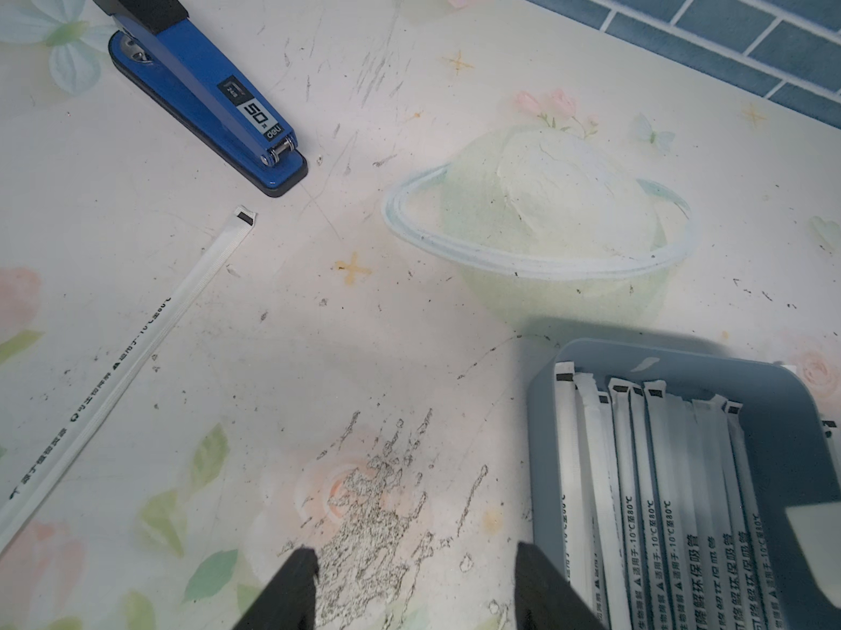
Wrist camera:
How far from the camera would you say the blue stapler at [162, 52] is?

212 millimeters

Estimate how far the blue stapler sits to the left or right of the gripper tips.

Left 147 millimeters

As the gripper's camera sees it, which way, up or down, to aim at the blue stapler?

Up

